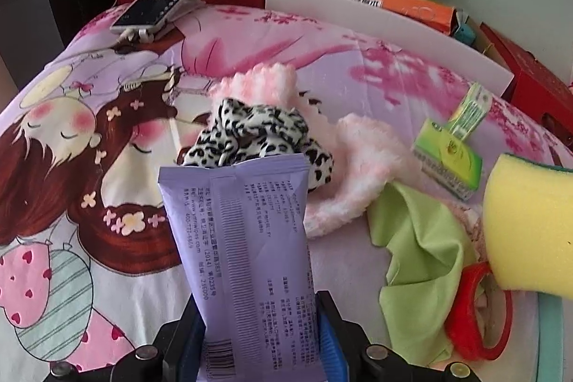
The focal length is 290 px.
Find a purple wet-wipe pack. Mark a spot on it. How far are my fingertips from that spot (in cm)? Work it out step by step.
Where the fingertips would meet: pixel (257, 300), depth: about 13.1 cm
Purple wet-wipe pack: pixel (236, 220), depth: about 10.4 cm
Forward = object depth - fingertip depth = 10.4 - 13.1 = -2.7 cm
Right of the fingertips: about -0.7 cm
Down from the fingertips: about -3.6 cm
Straight-line distance = sqrt(forward^2 + right^2 + down^2) = sqrt((-2.7)^2 + (-0.7)^2 + (-3.6)^2) = 4.6 cm
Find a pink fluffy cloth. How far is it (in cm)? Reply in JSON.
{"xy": [370, 156], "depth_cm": 14.8}
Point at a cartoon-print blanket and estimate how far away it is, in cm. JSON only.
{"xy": [56, 261], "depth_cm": 15.6}
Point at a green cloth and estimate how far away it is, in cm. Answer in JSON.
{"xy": [430, 248], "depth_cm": 13.8}
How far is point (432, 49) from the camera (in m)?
0.31
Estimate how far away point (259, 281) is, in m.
0.10
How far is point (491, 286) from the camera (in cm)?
13.3
